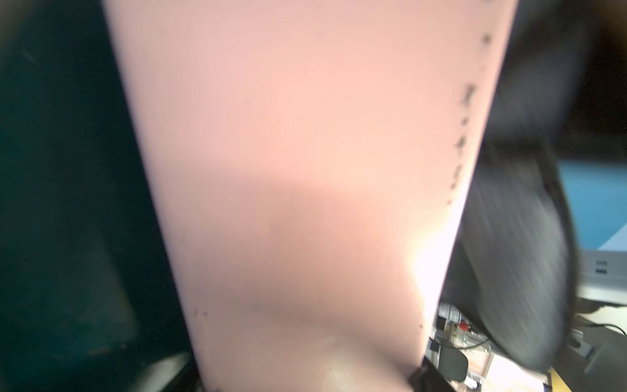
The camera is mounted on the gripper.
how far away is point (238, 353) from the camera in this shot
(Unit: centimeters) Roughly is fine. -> 6 cm
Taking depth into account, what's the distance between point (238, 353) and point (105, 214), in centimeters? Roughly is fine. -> 5 cm
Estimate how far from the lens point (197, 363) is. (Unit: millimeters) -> 66 mm
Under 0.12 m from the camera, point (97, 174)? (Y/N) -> Y
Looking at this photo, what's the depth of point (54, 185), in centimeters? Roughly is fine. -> 5 cm
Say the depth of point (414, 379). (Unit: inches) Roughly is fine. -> 3 in
